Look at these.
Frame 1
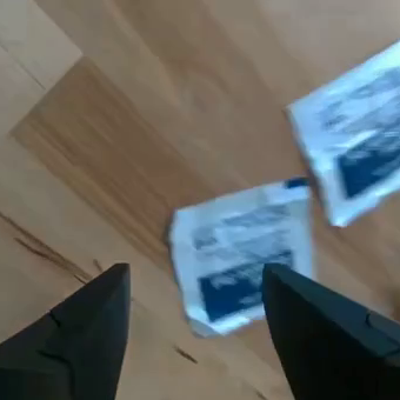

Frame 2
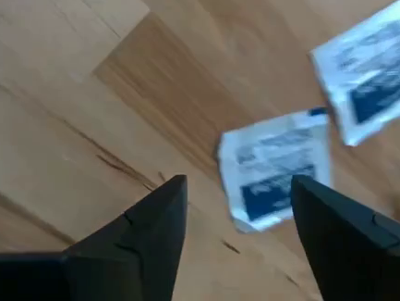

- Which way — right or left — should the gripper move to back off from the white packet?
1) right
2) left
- 2
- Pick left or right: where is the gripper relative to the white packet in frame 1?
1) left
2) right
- 1
